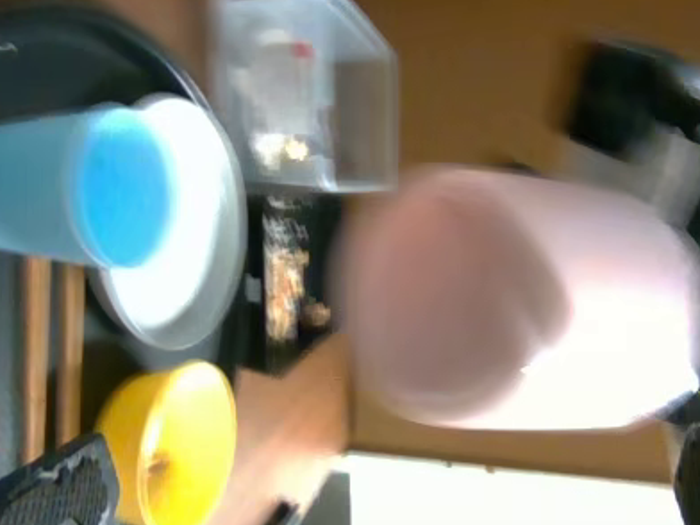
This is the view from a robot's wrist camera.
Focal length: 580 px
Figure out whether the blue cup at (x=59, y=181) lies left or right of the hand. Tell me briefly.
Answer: I'd say left.
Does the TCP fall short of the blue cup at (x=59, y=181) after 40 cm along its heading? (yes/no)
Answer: No.
